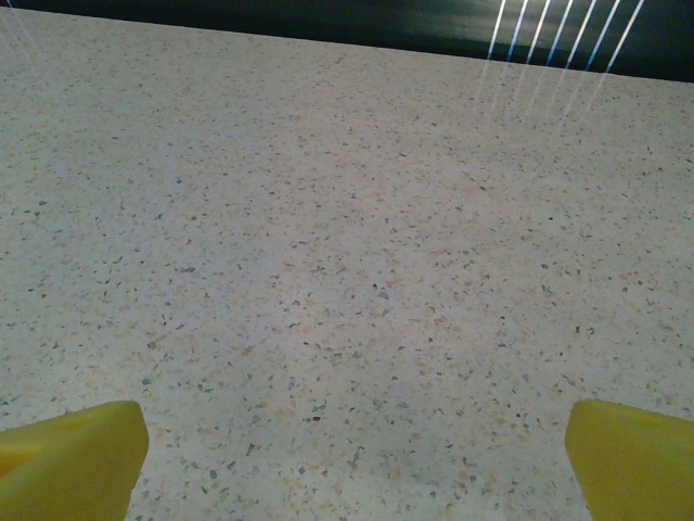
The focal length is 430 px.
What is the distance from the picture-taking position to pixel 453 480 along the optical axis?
0.524ft

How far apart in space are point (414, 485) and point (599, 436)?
94mm

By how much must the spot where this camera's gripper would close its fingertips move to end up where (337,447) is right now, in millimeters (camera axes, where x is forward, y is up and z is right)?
(73, -37, -6)

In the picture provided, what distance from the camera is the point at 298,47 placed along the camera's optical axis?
39.1cm

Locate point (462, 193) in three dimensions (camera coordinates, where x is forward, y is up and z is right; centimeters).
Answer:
(26.5, 4.4, 7.1)

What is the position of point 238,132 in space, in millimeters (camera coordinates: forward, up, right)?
(300, 93, -78)

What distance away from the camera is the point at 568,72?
14.75 inches

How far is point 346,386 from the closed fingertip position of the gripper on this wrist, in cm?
9.1

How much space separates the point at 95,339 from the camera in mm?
193

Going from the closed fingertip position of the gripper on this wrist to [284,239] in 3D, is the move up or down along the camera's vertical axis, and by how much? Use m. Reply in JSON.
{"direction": "up", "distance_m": 0.049}

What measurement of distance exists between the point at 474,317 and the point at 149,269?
6.58 inches

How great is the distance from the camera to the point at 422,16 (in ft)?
1.299

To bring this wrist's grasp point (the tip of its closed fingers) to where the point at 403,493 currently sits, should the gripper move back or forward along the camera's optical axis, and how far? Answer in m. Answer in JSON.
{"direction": "forward", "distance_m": 0.064}

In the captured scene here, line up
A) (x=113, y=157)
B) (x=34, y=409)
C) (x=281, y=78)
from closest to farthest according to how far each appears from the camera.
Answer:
(x=34, y=409), (x=113, y=157), (x=281, y=78)

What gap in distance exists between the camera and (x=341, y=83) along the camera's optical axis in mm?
350

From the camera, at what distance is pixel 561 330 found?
0.668ft

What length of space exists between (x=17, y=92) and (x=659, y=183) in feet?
1.549

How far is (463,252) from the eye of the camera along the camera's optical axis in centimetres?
23.4

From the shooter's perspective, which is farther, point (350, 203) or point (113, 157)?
point (113, 157)

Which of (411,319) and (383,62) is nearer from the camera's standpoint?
(411,319)

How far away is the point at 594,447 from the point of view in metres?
0.084

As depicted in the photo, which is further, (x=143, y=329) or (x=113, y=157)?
(x=113, y=157)

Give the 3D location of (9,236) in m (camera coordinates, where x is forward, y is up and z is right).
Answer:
(0.232, 0.016, -0.187)

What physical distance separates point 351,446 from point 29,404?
13.3 centimetres

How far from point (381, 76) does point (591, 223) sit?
0.209 meters

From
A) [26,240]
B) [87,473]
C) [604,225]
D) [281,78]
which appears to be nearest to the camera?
[87,473]

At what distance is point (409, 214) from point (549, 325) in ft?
0.319
